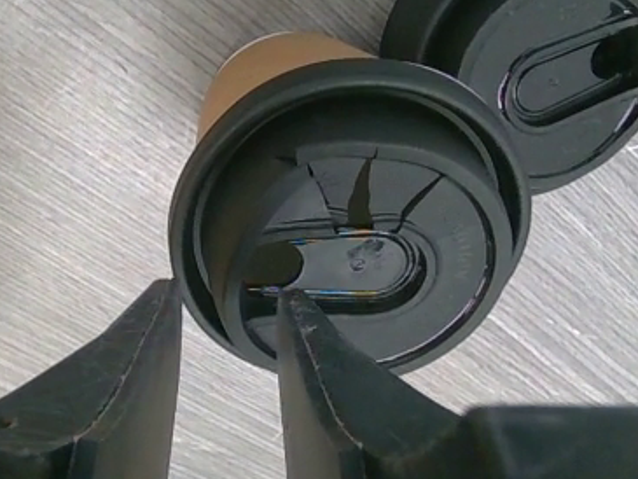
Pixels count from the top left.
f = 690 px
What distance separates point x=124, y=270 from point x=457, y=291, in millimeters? 147 mm
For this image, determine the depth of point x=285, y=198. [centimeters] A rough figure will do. 15 cm from the camera.
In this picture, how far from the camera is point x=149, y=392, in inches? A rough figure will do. 4 in, roughly.
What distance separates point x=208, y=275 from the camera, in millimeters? Close to 158 mm.
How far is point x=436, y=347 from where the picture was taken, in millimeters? The camera is 177 mm from point x=436, y=347.
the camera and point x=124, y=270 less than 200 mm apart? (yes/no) No
